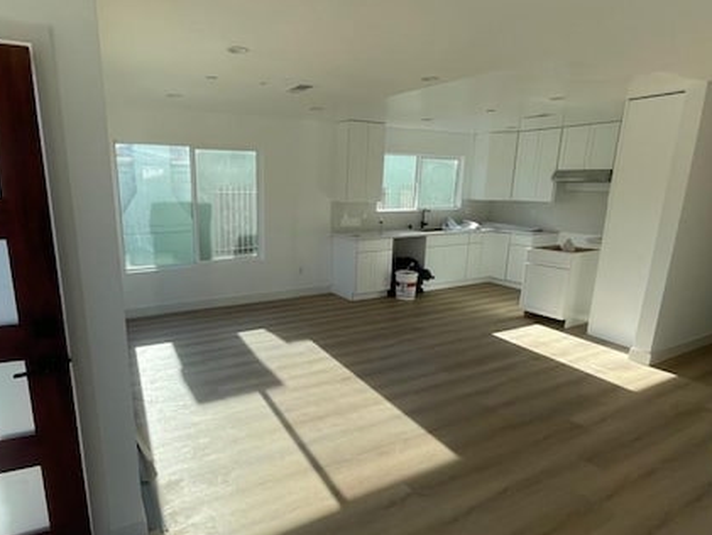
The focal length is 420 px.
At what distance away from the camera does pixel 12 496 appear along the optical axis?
1.48 metres

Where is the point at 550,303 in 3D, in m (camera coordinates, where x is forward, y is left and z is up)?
(5.47, -2.29, -0.47)

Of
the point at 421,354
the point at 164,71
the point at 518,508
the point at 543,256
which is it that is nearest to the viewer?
the point at 518,508

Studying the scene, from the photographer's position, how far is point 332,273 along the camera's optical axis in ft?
21.1

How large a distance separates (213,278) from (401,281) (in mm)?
2688

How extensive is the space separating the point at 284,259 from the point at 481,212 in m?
4.21

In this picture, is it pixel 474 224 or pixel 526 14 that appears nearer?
pixel 526 14

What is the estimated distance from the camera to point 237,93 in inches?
162

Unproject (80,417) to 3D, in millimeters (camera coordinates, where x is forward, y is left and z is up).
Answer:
(1587, 1164, -631)

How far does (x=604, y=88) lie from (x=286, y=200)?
3.62 metres

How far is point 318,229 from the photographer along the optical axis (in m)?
6.22

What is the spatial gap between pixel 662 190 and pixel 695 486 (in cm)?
262

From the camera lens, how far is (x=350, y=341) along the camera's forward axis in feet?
14.8

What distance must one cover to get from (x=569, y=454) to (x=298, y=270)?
163 inches

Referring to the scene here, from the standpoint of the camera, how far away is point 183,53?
282cm

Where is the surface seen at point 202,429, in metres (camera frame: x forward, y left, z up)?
(2.70, 1.07, -1.11)

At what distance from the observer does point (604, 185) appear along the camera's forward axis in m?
6.48

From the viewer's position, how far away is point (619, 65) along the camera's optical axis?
3.31m

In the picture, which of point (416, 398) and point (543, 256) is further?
point (543, 256)

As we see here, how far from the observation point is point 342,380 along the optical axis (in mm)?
3597

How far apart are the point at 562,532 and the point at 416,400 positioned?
134cm

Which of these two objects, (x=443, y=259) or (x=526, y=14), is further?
(x=443, y=259)

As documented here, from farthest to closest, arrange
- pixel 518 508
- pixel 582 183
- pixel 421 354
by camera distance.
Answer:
pixel 582 183 > pixel 421 354 > pixel 518 508
